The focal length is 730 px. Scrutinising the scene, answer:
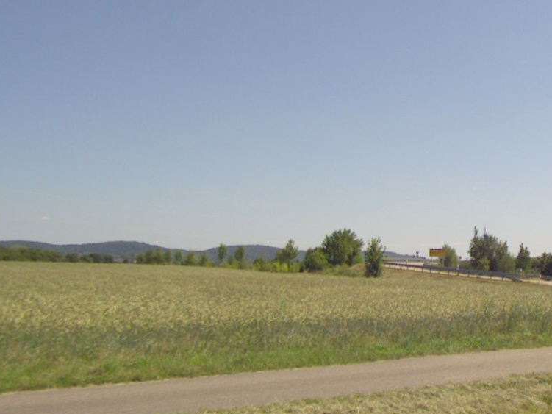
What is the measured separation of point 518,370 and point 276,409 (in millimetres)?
5806

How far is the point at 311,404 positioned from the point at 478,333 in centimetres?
1043

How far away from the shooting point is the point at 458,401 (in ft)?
33.0

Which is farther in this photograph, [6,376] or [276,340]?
[276,340]

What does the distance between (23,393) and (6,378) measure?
0.53m

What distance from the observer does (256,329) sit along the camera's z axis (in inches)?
621

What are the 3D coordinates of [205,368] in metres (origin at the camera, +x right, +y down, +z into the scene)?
(-1.17, 2.64, 12.74)

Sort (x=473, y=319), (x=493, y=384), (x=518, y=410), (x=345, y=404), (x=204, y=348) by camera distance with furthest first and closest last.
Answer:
(x=473, y=319) > (x=204, y=348) > (x=493, y=384) > (x=518, y=410) > (x=345, y=404)

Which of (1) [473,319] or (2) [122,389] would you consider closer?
(2) [122,389]

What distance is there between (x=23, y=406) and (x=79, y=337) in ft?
14.0

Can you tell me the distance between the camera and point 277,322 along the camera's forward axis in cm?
1644

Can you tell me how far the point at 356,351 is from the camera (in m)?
14.8

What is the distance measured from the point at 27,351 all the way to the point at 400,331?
316 inches

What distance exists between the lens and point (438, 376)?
1208cm

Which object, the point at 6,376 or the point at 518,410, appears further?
the point at 6,376

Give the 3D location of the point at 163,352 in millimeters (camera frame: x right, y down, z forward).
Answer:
(-2045, 2622, 14183)

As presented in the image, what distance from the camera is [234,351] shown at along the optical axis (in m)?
14.5

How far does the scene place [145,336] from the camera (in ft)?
48.7

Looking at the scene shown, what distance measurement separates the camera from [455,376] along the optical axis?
1205 cm

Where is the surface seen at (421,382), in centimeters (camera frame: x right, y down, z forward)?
(232, 269, 1143)

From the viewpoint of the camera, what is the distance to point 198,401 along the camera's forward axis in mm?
9957

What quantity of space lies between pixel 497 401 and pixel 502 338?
7.26 m

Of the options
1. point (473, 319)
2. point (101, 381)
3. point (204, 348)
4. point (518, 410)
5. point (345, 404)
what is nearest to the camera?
point (345, 404)
